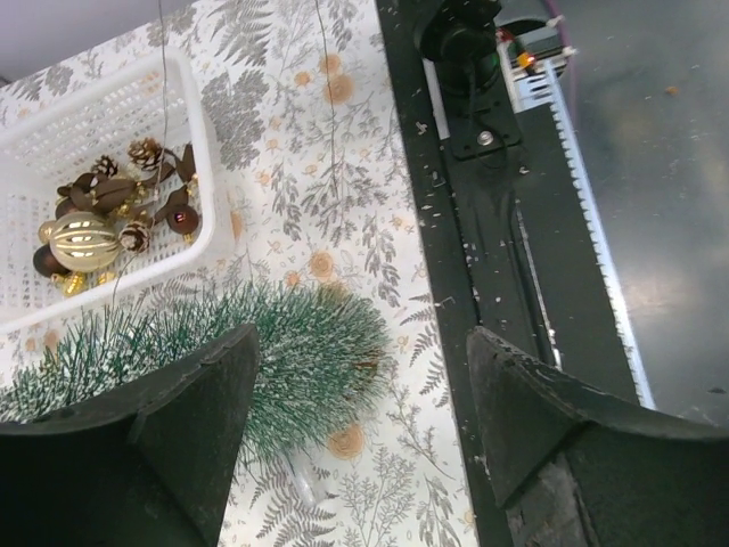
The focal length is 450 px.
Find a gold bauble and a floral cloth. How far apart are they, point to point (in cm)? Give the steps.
Gold bauble: at (84, 245), depth ≈ 52.9 cm
Floral cloth: at (322, 199), depth ≈ 52.0 cm
Gap in the image plane ≈ 29.2 cm
Depth gap = 52.9 − 52.0 = 0.9 cm
Straight-line distance = √(gap in the image plane² + depth gap²) = √(29.2² + 0.9²) = 29.2 cm
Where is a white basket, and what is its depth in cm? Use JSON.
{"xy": [49, 148], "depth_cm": 58.1}
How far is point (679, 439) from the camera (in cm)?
5.0
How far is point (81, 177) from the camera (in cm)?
57.1
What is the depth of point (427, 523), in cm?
41.4
